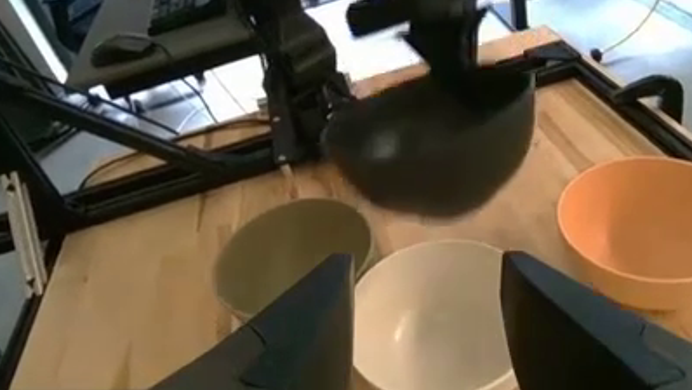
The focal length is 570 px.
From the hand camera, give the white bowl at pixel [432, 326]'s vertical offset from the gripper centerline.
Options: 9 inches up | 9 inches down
9 inches down
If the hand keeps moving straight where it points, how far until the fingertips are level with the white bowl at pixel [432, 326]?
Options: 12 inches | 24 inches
12 inches
